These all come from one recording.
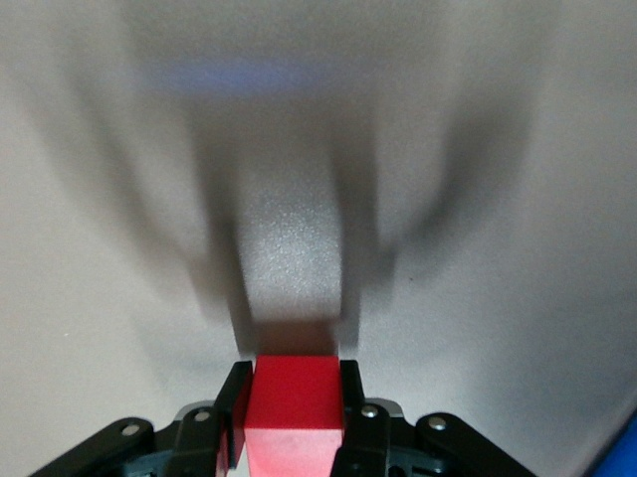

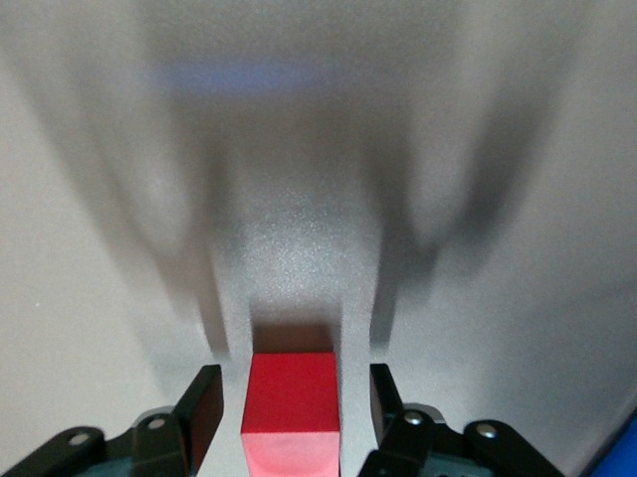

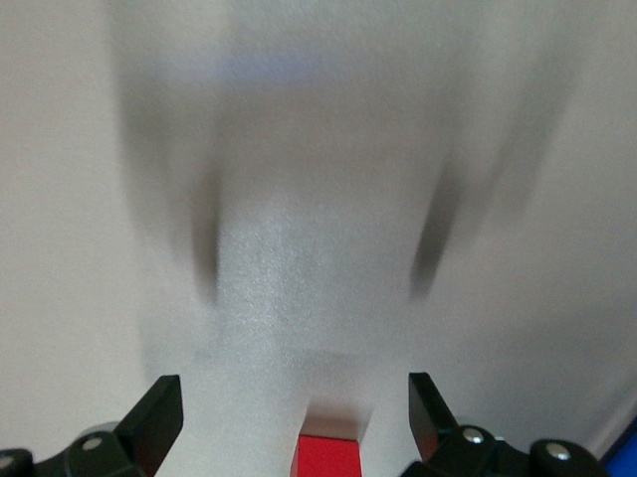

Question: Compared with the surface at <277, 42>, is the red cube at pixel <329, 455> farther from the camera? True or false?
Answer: true

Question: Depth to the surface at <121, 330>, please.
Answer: 18.1 cm

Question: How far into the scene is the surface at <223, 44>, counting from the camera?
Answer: 12.6 cm

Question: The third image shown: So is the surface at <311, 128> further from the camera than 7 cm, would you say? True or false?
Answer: true

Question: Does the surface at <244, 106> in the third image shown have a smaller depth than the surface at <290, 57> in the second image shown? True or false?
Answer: false

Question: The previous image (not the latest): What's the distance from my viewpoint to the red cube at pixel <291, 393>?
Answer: 14.2 cm

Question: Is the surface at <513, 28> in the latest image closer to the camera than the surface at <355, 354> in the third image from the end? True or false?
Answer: true

